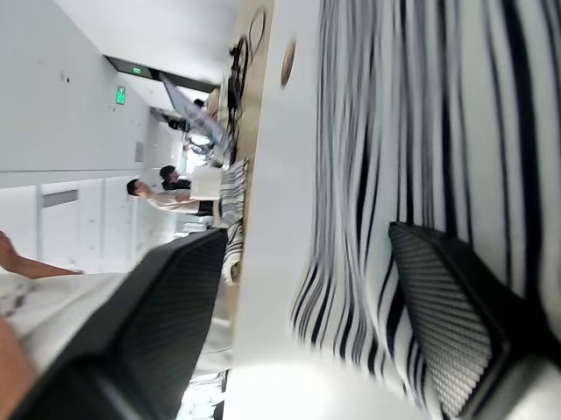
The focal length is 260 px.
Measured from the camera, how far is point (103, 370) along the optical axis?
47 mm

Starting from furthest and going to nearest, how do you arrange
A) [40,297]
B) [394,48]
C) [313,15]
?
[40,297]
[313,15]
[394,48]

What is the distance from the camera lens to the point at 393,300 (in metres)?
0.096

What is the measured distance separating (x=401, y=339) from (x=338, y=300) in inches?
1.82

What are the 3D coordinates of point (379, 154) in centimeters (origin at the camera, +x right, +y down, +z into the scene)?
(3.9, -3.0, 11.5)

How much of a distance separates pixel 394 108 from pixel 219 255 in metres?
0.092

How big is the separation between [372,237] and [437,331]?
44 millimetres

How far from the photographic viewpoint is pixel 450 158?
0.279 ft

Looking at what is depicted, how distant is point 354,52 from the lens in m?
0.142

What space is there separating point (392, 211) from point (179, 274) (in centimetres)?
7.5

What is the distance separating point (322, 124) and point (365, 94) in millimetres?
45

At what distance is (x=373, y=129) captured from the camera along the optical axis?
4.78 inches

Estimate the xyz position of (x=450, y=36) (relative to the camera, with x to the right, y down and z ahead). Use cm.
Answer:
(5.3, -6.3, 8.8)

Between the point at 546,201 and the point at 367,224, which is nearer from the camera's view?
the point at 546,201

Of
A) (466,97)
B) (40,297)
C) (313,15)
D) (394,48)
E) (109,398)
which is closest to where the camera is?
(109,398)

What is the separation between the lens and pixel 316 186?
6.67 inches

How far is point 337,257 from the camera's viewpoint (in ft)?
0.460

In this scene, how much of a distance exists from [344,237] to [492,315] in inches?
3.10

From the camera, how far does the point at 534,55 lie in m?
0.065

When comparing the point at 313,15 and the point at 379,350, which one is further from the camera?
the point at 313,15

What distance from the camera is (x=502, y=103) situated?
7.2 cm

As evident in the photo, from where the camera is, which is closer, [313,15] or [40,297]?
[313,15]

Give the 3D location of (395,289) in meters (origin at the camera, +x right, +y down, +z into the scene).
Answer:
(0.038, 0.023, 0.095)
